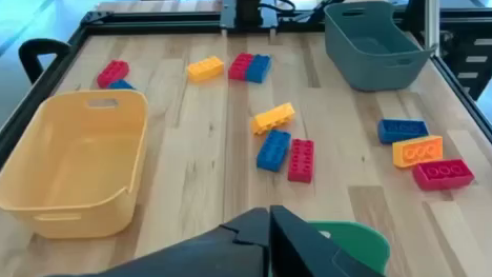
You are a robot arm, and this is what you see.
Would the left-right distance between the small orange block located at (419, 150) and the blue block located at (270, 157) start shrinking if the small orange block located at (419, 150) rolled toward the right of the picture?
=> No
If the arm was aimed at the red block located at (446, 174) but stopped at the blue block located at (270, 157), on which side of its target did it miss, right or left?
=> Left
